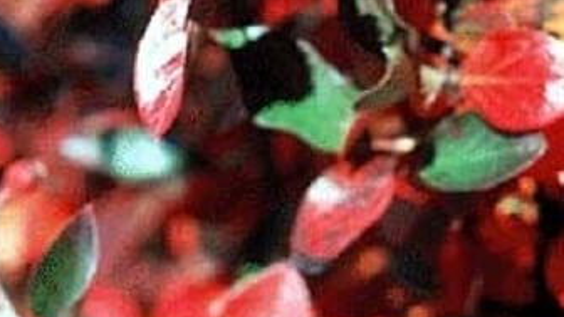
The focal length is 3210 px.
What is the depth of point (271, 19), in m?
0.398
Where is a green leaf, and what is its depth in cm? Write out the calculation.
Pixel: (475, 155)
Edges: (418, 170), (546, 146)
Size in pixels = sqrt((546 - 418)**2 + (170 - 146)**2) = 130 px
Real size ~ 1.5 cm
Depth = focal length * real size / size in pixels = 3210 * 1.5 / 130 = 37.0 cm
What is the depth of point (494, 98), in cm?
37.7
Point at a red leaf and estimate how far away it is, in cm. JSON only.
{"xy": [165, 47], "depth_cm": 35.4}
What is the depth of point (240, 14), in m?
0.391
